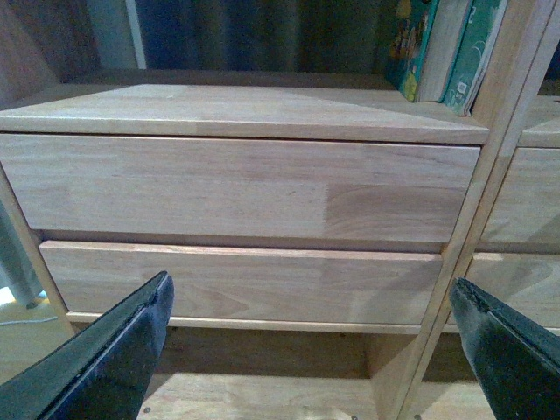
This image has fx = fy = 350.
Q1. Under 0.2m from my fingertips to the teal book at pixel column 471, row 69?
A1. No.

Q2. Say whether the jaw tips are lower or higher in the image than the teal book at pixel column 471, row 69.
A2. Lower.

